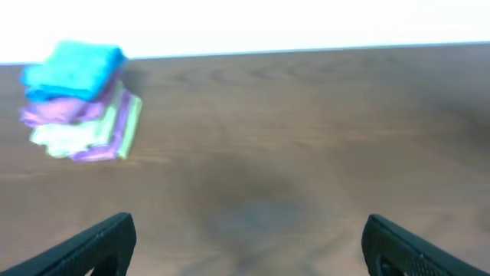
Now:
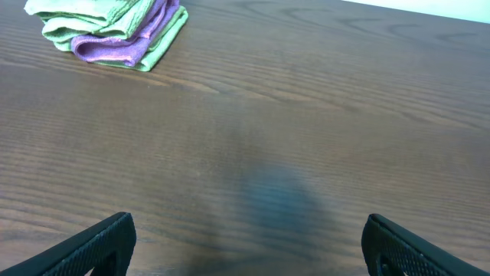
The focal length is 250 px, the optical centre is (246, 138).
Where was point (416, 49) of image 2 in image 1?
[307, 84]
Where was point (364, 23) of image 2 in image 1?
[269, 69]
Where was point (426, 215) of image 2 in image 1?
[309, 208]
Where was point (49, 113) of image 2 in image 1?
[70, 206]
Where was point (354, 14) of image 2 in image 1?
[262, 63]
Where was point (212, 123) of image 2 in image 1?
[176, 184]
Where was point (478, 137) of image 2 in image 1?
[342, 146]
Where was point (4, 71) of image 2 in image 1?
[28, 185]
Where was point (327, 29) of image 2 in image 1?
[243, 83]
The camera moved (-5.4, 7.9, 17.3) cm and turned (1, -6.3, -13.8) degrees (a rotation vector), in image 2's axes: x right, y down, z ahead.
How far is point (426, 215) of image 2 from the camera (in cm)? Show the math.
In image 1: (309, 208)
Lens distortion: small
Without the rotation = (309, 208) rotated by (-1, 6.3, 13.8) degrees = (319, 232)
Shift in x = 319 - 426 = -107 px
Pixels from centre = 319 - 246 = 73 px
Depth = (focal length · move right - pixels from centre · move ahead) / shift = (250 · (-5.4) - 73 · 17.3) / (-107) = (-1350 - 1262.9) / (-107) = -2612.9 / (-107) = 24.4 cm
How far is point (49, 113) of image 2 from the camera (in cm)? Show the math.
In image 1: (70, 206)
Lens distortion: small
Without the rotation = (70, 206) rotated by (-1, 6.3, 13.8) degrees = (97, 168)
Shift in y = 168 - 113 = 55 px
Pixels from centre = 168 - 138 = 30 px
Depth = (focal length · move down - pixels from centre · move ahead) / shift = (250 · 7.9 - 30 · 17.3) / 55 = (1975 - 519) / 55 = 1456 / 55 = 26.5 cm
